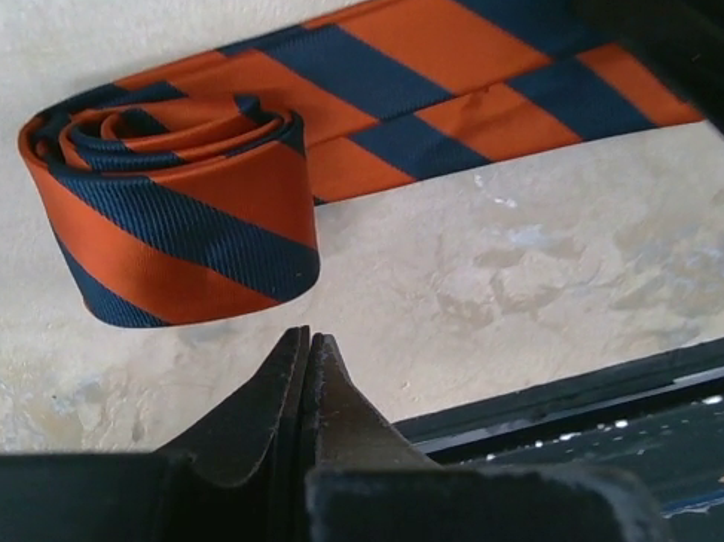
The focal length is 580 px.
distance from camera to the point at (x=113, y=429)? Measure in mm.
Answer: Roughly 247 millimetres.
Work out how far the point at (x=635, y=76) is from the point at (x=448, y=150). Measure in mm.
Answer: Roughly 64 millimetres.
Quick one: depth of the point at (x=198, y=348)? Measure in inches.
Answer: Roughly 9.1 inches.
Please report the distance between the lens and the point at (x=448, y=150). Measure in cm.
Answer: Roughly 19.9 centimetres.
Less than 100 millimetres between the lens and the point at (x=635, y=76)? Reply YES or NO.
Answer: NO.
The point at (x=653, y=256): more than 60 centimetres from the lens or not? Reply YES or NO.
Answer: NO.
